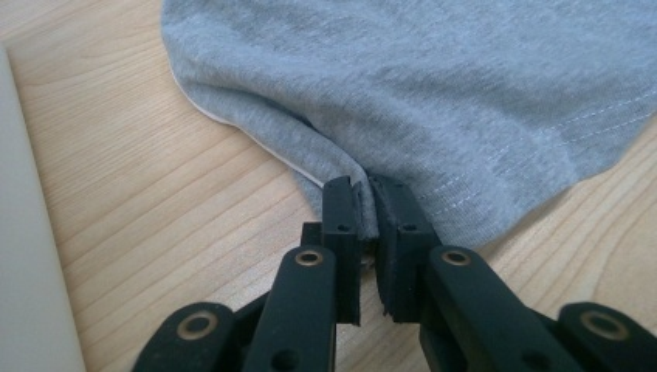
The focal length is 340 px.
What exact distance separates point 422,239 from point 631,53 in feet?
0.342

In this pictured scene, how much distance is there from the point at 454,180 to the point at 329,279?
0.051m

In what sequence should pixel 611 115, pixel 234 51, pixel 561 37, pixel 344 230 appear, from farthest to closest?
pixel 234 51
pixel 561 37
pixel 611 115
pixel 344 230

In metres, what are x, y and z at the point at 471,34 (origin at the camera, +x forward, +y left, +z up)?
(0.134, -0.058, 0.061)

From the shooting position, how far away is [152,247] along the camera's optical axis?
122 millimetres

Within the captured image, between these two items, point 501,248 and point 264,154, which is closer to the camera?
point 501,248

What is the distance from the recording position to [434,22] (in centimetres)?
14.6

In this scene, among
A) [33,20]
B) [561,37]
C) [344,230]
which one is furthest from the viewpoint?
[33,20]

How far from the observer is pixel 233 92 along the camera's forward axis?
13.8 centimetres

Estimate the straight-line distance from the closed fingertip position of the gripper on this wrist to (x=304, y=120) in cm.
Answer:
3.7

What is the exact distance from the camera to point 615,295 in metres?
0.094

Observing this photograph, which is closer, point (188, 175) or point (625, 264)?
point (625, 264)

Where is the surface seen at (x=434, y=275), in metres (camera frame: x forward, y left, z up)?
(0.067, -0.021, -0.018)

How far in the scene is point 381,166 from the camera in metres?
0.104

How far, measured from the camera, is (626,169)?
11.0cm

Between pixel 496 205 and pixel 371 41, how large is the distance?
0.294 ft

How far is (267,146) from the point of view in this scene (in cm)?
12.1

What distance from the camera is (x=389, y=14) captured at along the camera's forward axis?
154 millimetres

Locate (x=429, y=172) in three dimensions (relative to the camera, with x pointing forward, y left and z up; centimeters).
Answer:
(9.7, -3.0, 0.4)

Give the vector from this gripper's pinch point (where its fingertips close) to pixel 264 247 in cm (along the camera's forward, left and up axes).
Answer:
(0.4, 3.3, -1.5)

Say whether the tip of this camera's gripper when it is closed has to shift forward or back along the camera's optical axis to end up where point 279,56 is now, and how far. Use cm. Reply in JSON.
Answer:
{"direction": "forward", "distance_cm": 3.7}

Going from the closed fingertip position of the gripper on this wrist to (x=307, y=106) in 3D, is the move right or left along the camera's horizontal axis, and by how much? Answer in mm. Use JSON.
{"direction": "left", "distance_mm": 18}

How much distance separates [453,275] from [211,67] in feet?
0.408

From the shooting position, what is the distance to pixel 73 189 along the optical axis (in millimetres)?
139

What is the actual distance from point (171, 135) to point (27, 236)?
62mm

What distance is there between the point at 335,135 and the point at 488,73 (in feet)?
0.181
